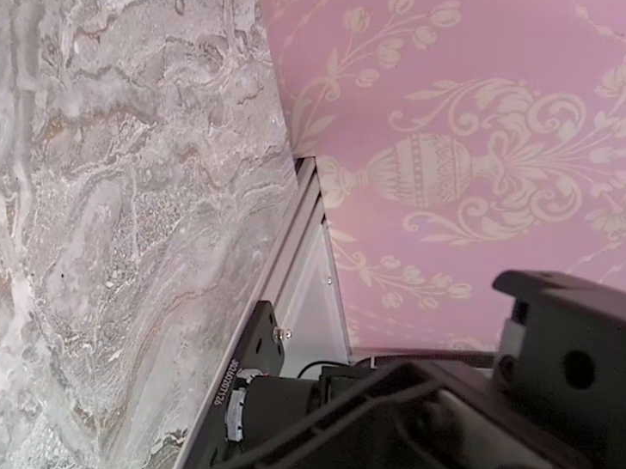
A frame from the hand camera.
What is the depth separation between pixel (30,234) and pixel (133,16), the farther of the two, in inches? 3.8 in
From the camera's point of view, which is nearer: pixel (15,63) or pixel (508,455)? Pixel (508,455)
Tell me the distance between the camera and pixel (196,266). Use inches. 16.1 in
Depth of pixel (312,179) from the viewer, in inches? 26.7 in
Does pixel (196,200) sit beyond the 9 in mark from the camera? True or false? True
